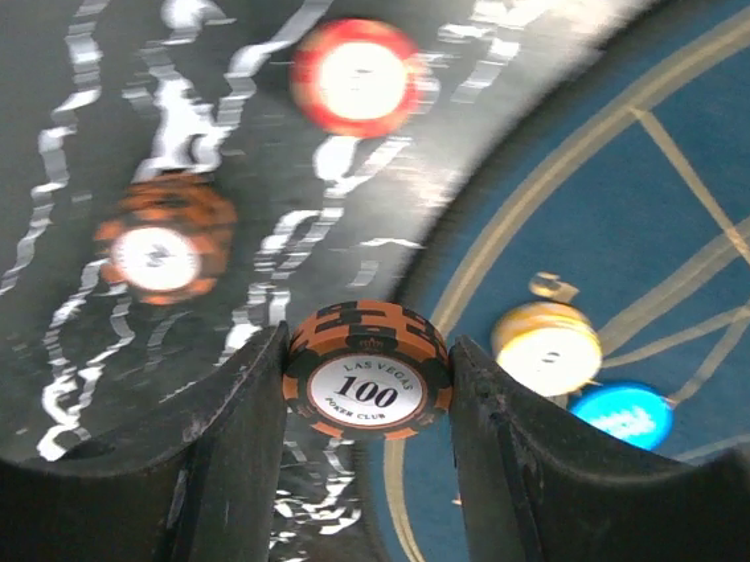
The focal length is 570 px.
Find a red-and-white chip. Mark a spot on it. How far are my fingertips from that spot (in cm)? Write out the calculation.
Where the fingertips would meet: at (366, 334), depth ~ 14.9 cm
Red-and-white chip: at (356, 62), depth ~ 18.9 cm
Ahead = object depth - fingertip depth = 18.9 - 14.9 = 4.0 cm
Right of the fingertips ~ -0.4 cm
Down from the fingertips ~ -8.5 cm
Distance = sqrt(ahead**2 + right**2 + down**2) = sqrt(4.0**2 + (-0.4)**2 + (-8.5)**2) = 9.4 cm
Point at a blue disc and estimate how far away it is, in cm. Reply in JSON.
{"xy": [626, 409], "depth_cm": 27.3}
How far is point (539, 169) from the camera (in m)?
0.213
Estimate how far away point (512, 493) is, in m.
0.074
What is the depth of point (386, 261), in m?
0.240
